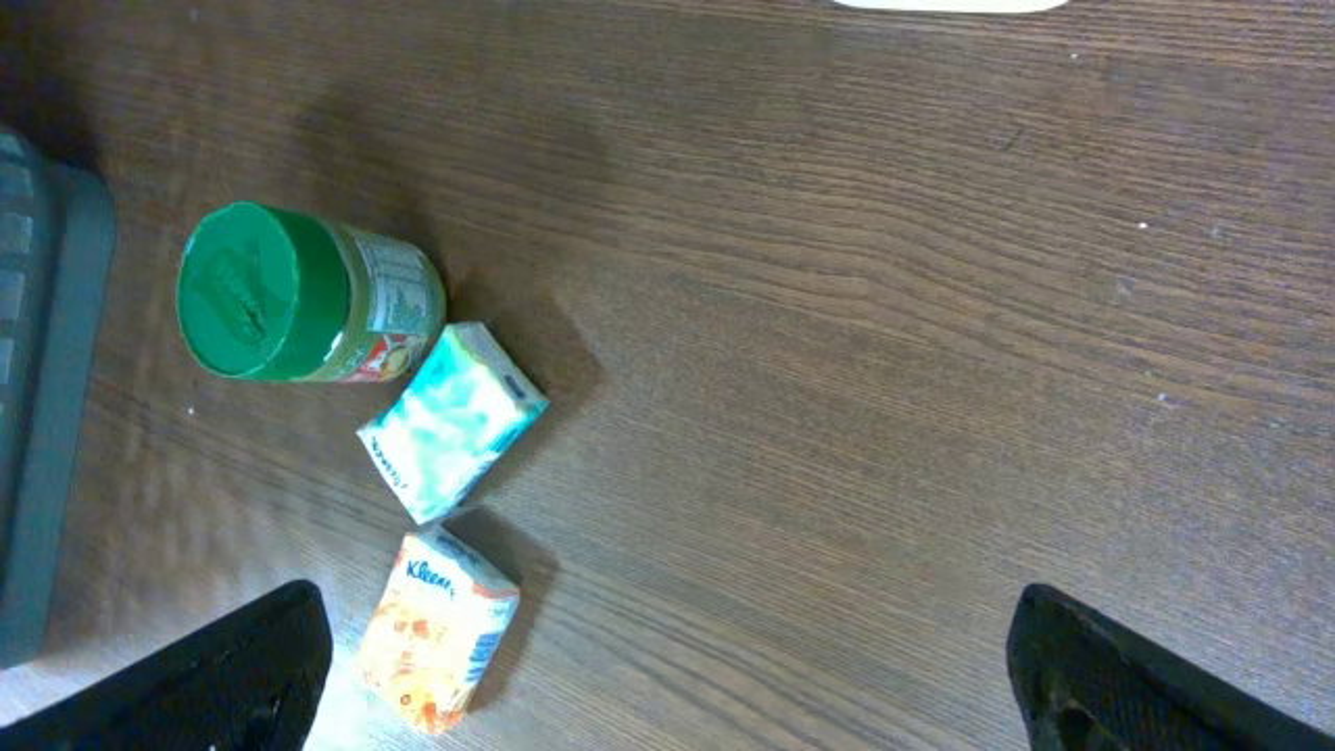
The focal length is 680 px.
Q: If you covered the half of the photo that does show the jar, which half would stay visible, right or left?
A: Right.
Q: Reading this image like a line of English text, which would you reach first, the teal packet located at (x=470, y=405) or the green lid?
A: The green lid.
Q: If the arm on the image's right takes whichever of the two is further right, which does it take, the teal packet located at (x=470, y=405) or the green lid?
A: The teal packet.
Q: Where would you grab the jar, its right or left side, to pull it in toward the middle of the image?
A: Right.
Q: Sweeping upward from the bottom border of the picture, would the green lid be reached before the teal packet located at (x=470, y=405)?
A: No.
